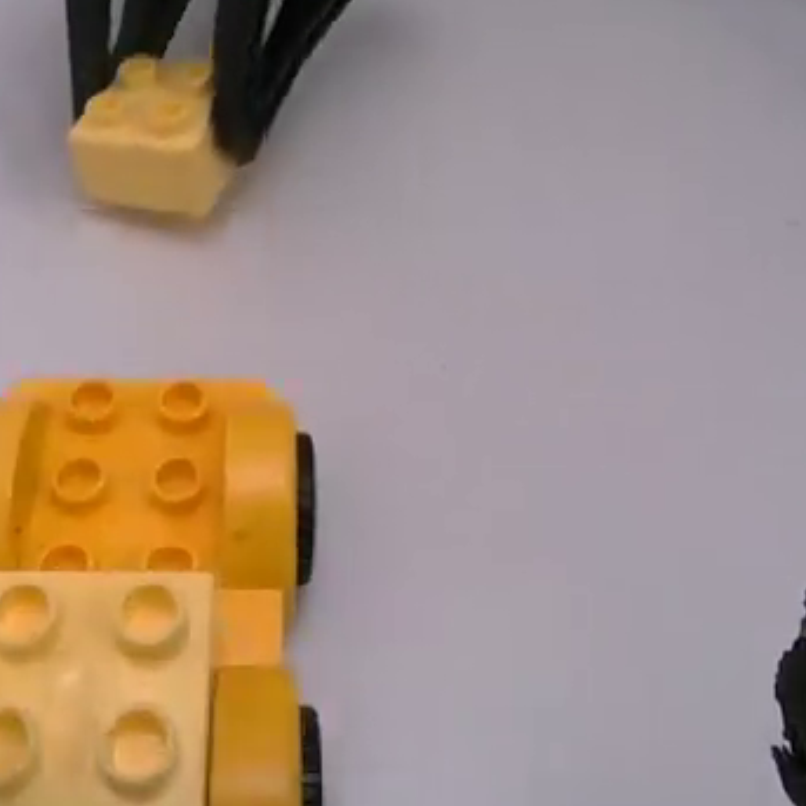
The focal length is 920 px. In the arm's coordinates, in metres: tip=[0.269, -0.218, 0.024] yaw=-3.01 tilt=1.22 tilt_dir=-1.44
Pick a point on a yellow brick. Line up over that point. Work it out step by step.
Yellow brick: pixel (71, 778)
Going straight down, the gripper lands at: (328, 776)
Offset right in the image ≈ -0.030 m
Offset up in the image ≈ -0.005 m
Image right, in the arm's axes = (cos(yaw), sin(yaw)) = (cos(-3.01), sin(-3.01)) = (-0.991, -0.131)
Image up, in the arm's axes = (-sin(yaw), cos(yaw)) = (0.131, -0.991)
Move = offset right × image right + offset up × image up = -0.030 × (-0.991, -0.131) + (-0.005) × (0.131, -0.991) = (0.029, 0.009) m
Goal = tip + move = (0.269, -0.218) + (0.029, 0.009) = (0.298, -0.209) m
Length of the move = √(0.029² + 0.009²) = 0.030 m
Lined up before the move (within 0.02 m)? 0.030 ≥ 0.02, so no
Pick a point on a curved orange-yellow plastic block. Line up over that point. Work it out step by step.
Curved orange-yellow plastic block: pixel (71, 475)
Going straight down, the gripper lands at: (328, 776)
Offset right in the image ≈ -0.042 m
Offset up in the image ≈ 0.047 m
Image right, in the arm's axes = (cos(yaw), sin(yaw)) = (cos(-3.01), sin(-3.01)) = (-0.991, -0.131)
Image up, in the arm's axes = (-sin(yaw), cos(yaw)) = (0.131, -0.991)
Move = offset right × image right + offset up × image up = -0.042 × (-0.991, -0.131) + 0.047 × (0.131, -0.991) = (0.048, -0.041) m
Goal = tip + move = (0.269, -0.218) + (0.048, -0.041) = (0.317, -0.259) m
Length of the move = √(0.048² + (-0.041)²) = 0.063 m
Lined up before the move (within 0.02 m)? 0.063 ≥ 0.02, so no
